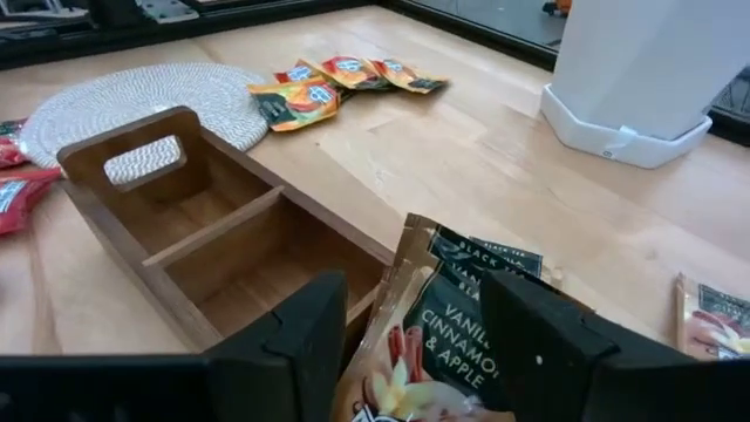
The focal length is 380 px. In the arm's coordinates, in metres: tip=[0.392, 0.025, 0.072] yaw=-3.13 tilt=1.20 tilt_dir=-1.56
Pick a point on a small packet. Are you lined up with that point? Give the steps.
Small packet: pixel (295, 103)
Spot straight below the gripper: (408, 341)
Error right in the picture ≈ -0.082 m
Error up in the picture ≈ 0.245 m
Picture right, in the arm's axes = (cos(yaw), sin(yaw)) = (cos(-3.13), sin(-3.13)) = (-1.000, -0.012)
Picture up, in the arm's axes = (-sin(yaw), cos(yaw)) = (0.012, -1.000)
Move = error right × picture right + error up × picture up = -0.082 × (-1.000, -0.012) + 0.245 × (0.012, -1.000) = (0.085, -0.244) m
New position = tip + move = (0.392, 0.025) + (0.085, -0.244) = (0.477, -0.219) m
Distance to move = √(0.085² + (-0.244)²) = 0.258 m
Lined up (within 0.02 m)? 0.258 ≥ 0.02, so no
